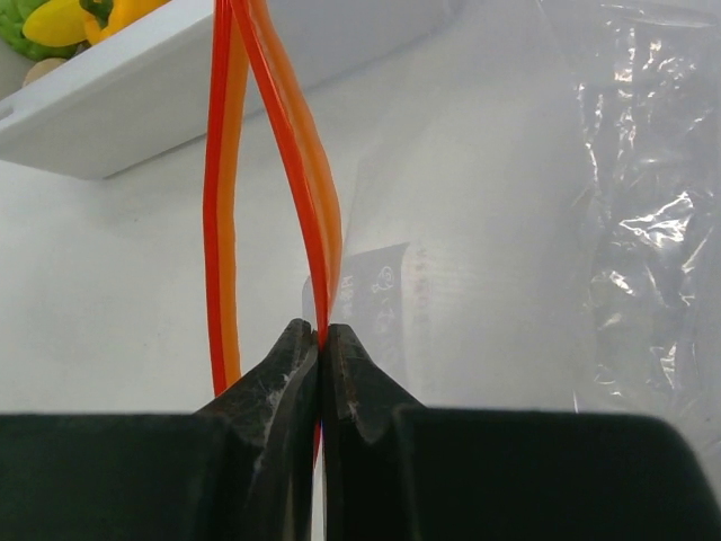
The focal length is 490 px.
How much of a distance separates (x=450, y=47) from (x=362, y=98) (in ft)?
0.233

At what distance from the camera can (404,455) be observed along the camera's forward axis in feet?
0.105

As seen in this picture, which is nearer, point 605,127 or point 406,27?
point 605,127

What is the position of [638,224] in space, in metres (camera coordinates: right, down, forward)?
(0.163, -0.027, 0.295)

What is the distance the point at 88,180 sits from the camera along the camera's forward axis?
0.456 m

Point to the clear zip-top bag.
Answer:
(643, 224)

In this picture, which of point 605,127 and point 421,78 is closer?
point 605,127

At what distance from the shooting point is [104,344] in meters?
0.421

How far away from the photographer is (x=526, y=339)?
306mm

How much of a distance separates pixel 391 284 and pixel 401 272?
1.1 cm

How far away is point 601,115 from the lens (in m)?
0.310

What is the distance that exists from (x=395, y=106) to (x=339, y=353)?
0.286 metres

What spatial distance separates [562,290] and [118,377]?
36.0 cm

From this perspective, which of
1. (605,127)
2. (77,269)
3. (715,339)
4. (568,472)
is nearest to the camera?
(568,472)

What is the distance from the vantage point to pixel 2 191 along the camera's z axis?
50.0 centimetres

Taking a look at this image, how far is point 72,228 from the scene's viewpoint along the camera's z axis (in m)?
0.455

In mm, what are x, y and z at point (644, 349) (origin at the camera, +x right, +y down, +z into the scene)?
(161, 45, 285)

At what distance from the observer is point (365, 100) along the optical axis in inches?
14.39
